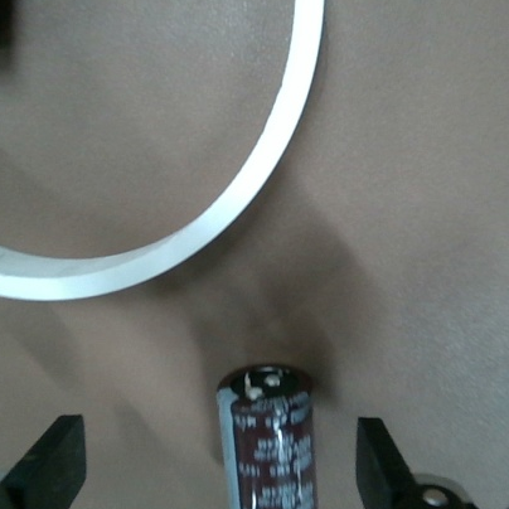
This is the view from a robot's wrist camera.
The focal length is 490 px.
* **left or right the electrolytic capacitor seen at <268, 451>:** right
